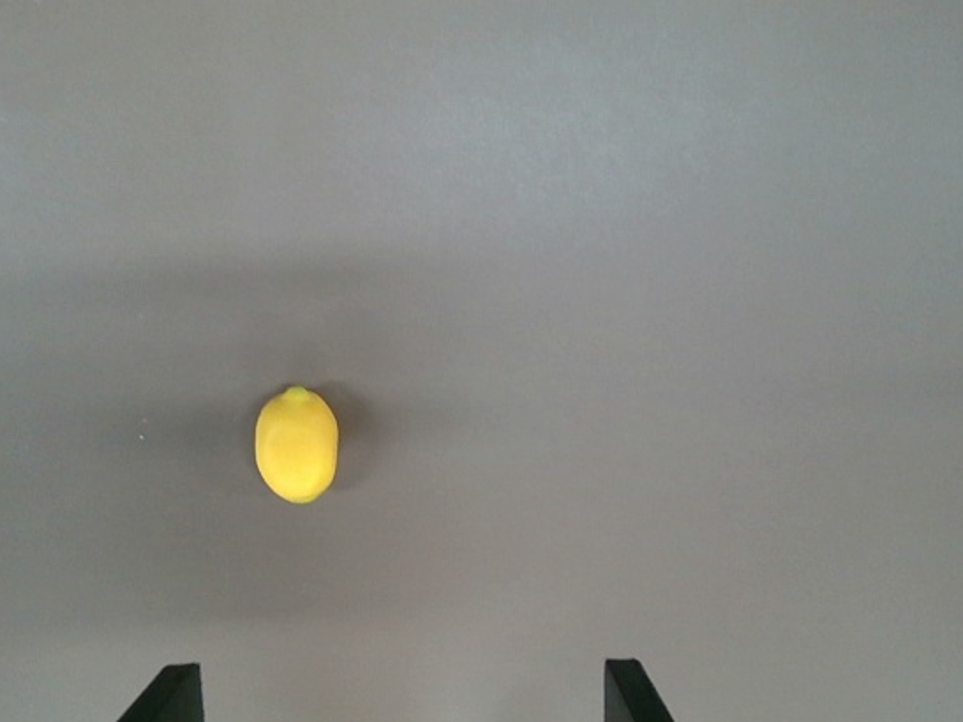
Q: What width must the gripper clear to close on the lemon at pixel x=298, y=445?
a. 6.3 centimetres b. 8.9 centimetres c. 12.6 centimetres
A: a.
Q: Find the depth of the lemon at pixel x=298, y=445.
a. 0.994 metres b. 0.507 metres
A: b.
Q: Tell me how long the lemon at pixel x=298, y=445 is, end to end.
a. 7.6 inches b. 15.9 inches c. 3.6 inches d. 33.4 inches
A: c.
